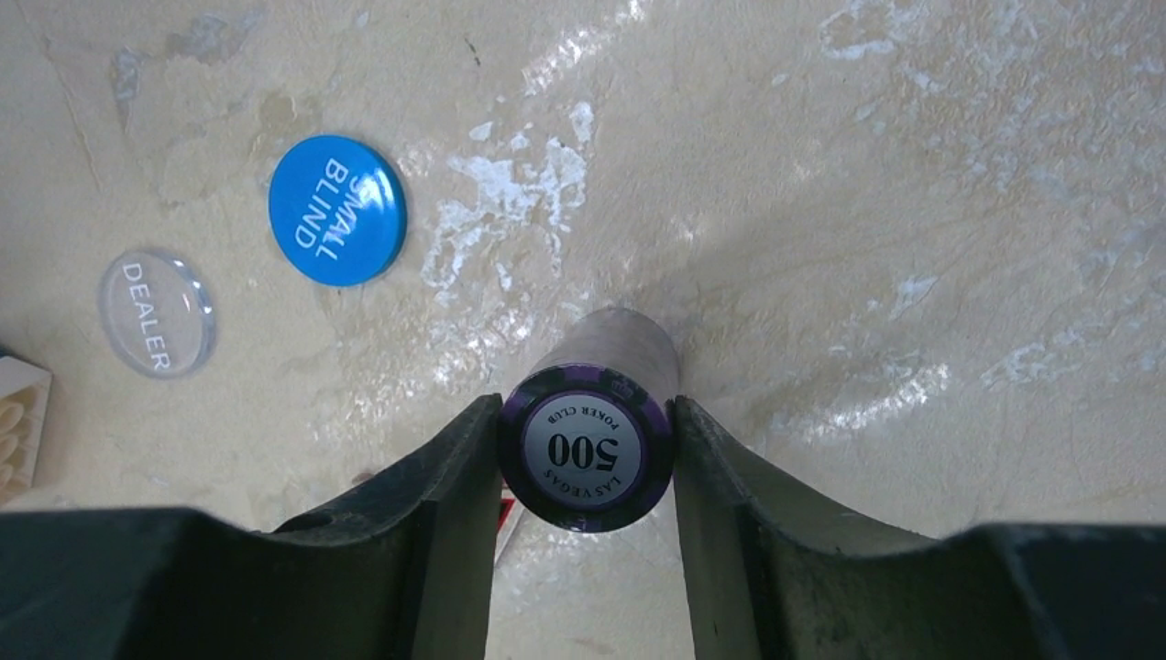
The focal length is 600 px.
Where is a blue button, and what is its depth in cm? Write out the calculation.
Location: (337, 209)
Endpoints: (302, 141), (371, 278)
Span in the image = √((371 − 302)² + (278 − 141)²) = 153 px
Physical span ≈ 5.0 cm
Distance from the camera = focal length × physical span / span in the image = 600 × 5.0 / 153 = 19.6 cm
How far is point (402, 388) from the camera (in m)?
0.214
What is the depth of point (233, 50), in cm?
20.0
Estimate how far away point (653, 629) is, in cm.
21.3
